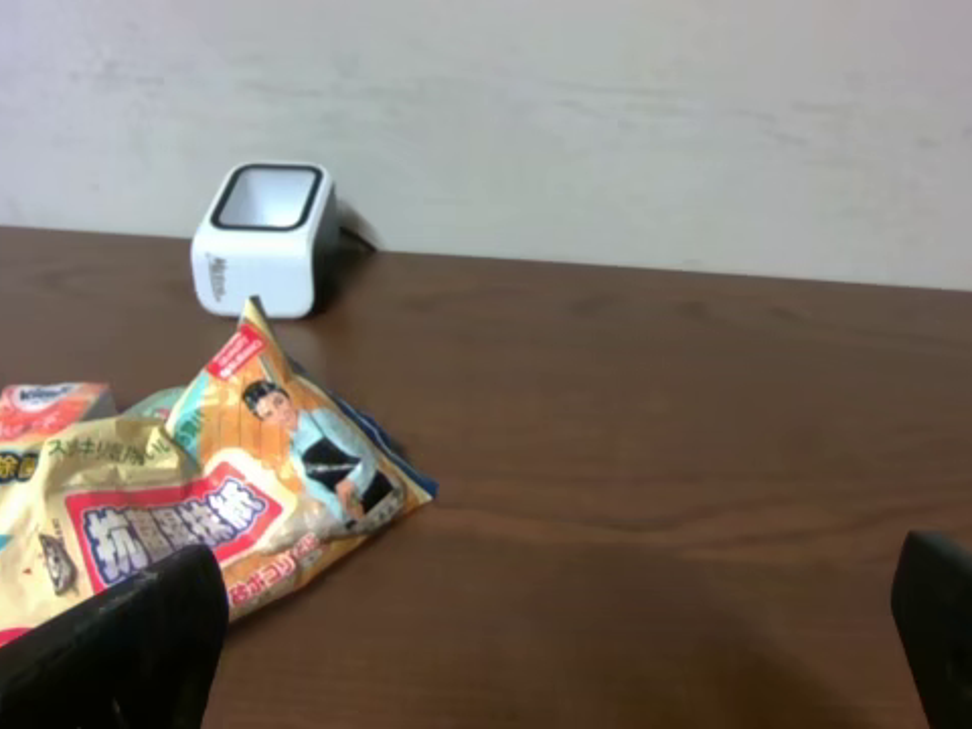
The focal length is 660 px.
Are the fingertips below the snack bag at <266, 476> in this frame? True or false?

true

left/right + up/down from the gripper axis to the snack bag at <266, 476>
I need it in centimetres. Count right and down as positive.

[-12.1, 9.0]

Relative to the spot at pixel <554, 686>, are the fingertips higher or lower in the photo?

higher

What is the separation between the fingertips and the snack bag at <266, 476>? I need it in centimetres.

22.1

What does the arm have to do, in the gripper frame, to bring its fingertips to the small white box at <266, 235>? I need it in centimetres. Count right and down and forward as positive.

[-20.3, 4.1, 38.8]

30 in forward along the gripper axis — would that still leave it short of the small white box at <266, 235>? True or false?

false

